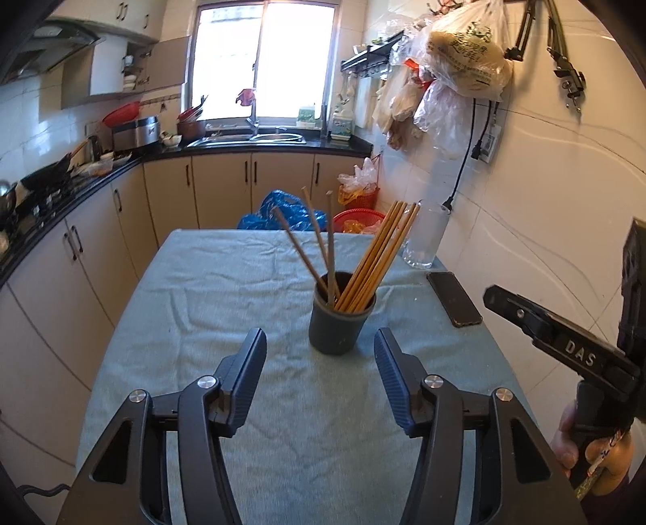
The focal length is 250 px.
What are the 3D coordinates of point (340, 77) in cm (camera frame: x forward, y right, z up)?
(144.9, 14.1, 143.2)

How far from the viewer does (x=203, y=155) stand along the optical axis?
122.1 cm

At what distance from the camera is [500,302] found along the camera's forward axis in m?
0.144

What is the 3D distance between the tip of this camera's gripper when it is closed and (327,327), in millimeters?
194

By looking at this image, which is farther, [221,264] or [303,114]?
[303,114]

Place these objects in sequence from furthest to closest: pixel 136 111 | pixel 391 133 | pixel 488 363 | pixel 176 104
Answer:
1. pixel 176 104
2. pixel 136 111
3. pixel 391 133
4. pixel 488 363

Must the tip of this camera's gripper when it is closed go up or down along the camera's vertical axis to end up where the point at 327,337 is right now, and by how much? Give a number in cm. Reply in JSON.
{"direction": "down", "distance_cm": 5.9}

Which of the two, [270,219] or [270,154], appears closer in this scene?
[270,219]

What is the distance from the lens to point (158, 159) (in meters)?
1.157

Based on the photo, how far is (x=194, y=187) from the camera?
132.5 centimetres

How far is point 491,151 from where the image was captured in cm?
49.6

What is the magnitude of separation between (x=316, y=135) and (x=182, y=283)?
5.487 ft

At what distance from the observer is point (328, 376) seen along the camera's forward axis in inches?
12.78

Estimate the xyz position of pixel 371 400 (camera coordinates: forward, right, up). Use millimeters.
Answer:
(300, 68, -178)

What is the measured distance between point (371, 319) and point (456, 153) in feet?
1.849

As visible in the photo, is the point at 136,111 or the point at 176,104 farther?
the point at 176,104

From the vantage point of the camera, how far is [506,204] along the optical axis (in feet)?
1.597

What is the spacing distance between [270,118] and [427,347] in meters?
1.918

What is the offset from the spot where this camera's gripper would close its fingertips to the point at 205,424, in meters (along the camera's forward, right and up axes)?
(-0.072, -0.035, -0.013)

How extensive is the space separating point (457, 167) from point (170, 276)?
0.843 metres

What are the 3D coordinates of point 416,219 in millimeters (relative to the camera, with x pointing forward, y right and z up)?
(531, 218, 114)

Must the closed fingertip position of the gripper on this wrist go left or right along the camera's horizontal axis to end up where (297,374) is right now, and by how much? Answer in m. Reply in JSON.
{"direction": "left", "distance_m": 0.033}

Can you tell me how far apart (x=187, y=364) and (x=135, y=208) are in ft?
4.427

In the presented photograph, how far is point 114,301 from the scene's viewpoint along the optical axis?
0.952 metres

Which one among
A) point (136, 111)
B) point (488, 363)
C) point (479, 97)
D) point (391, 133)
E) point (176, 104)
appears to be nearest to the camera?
point (488, 363)

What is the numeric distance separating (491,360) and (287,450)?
1.243ft

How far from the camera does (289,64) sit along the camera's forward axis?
56.04 inches
